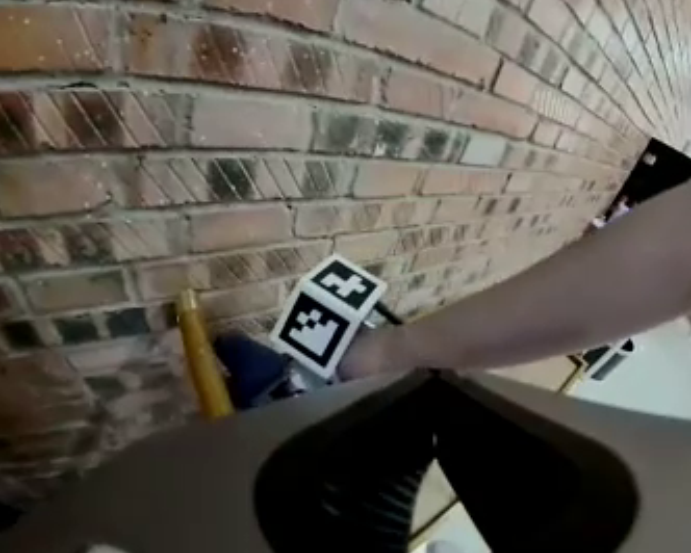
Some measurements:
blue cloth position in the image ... (248,369)
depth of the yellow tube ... 31.2 cm
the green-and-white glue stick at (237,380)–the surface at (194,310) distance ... no green-and-white glue stick visible
